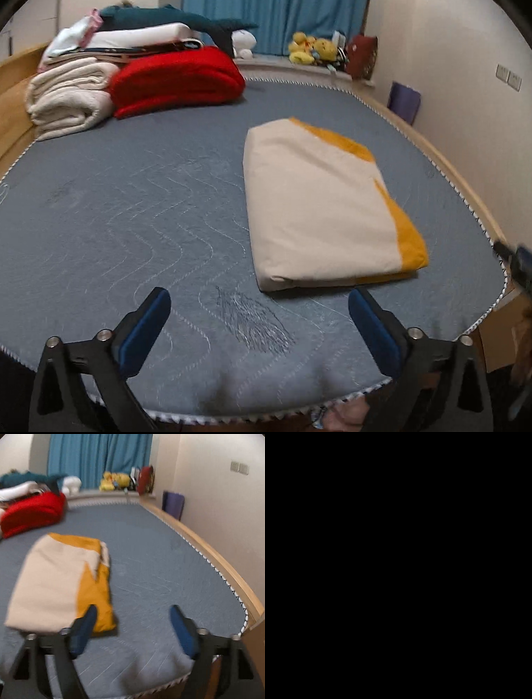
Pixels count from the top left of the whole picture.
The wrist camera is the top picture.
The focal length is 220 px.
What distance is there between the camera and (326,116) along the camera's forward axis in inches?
33.48

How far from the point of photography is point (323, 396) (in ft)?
0.656

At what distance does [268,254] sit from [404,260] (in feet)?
0.741

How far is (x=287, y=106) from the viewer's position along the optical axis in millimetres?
877

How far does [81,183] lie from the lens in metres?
0.430

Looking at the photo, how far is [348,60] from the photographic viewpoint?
1.189m

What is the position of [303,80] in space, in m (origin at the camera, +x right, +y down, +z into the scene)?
(0.257, -0.906, 1.228)

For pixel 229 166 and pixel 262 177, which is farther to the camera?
pixel 229 166

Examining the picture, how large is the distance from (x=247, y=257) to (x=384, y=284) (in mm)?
246

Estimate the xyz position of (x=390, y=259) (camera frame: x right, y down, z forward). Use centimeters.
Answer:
(19.6, 6.6, 29.2)

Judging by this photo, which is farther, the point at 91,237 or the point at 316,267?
the point at 91,237

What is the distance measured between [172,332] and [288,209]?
0.797 feet

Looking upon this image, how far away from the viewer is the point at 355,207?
0.331 m

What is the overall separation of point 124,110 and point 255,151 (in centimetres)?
74.4

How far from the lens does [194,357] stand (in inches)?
8.89

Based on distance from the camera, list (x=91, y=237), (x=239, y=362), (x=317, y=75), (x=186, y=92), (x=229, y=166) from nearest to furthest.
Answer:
(x=239, y=362) → (x=91, y=237) → (x=229, y=166) → (x=186, y=92) → (x=317, y=75)

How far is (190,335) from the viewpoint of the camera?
0.247 m
